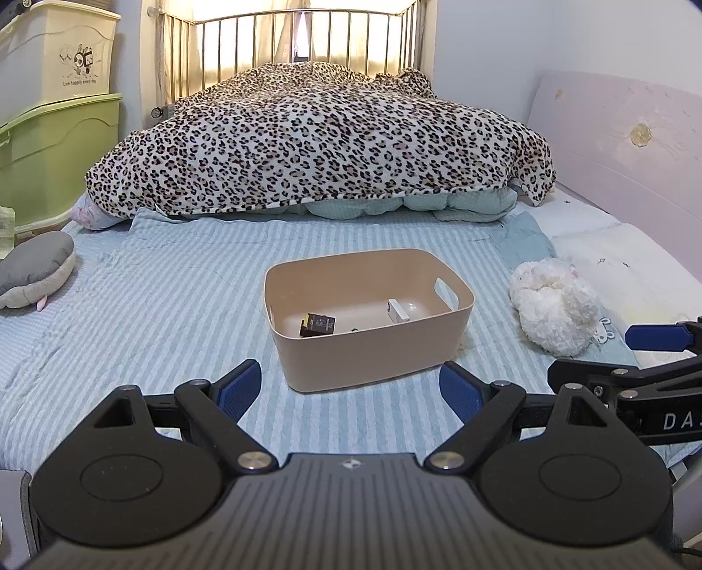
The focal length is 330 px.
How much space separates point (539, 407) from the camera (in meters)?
0.081

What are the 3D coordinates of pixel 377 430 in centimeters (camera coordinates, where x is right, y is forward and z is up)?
(3.2, 40.3, -19.0)

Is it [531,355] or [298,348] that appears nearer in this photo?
[298,348]

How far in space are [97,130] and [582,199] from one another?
2.082 metres

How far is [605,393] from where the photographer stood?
106 mm

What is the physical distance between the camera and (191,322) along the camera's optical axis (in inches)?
21.62

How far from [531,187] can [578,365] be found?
1.011 meters

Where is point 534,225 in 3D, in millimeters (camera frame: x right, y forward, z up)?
(553, 883, 188)

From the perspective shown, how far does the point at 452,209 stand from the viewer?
3.350 feet

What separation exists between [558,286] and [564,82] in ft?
4.070

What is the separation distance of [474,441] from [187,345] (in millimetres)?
538

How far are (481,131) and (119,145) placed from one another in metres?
1.178

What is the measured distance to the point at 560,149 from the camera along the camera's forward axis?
3.788 feet

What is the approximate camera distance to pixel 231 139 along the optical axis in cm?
84.5

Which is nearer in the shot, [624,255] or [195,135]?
[624,255]

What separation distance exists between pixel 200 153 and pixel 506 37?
1472 mm

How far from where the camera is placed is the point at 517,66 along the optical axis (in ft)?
3.957

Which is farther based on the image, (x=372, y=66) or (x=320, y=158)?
(x=372, y=66)

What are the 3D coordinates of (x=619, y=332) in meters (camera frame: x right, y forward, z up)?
(0.578, 0.533, -0.099)

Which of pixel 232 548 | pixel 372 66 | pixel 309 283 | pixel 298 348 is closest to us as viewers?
pixel 232 548

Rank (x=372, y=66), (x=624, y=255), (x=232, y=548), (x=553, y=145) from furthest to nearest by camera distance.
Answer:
(x=372, y=66) → (x=553, y=145) → (x=624, y=255) → (x=232, y=548)

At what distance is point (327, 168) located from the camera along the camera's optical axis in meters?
0.865

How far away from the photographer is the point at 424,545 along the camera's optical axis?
0.126ft
